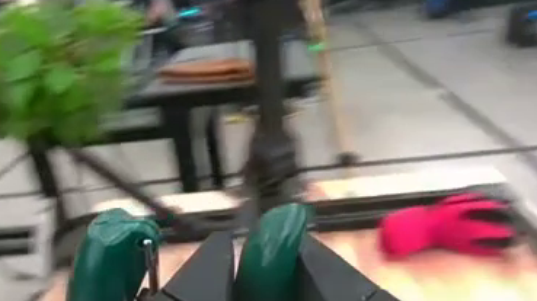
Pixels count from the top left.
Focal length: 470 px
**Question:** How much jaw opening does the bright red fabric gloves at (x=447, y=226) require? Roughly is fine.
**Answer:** roughly 3 inches

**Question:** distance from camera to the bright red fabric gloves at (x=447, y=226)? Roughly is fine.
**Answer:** roughly 26 inches

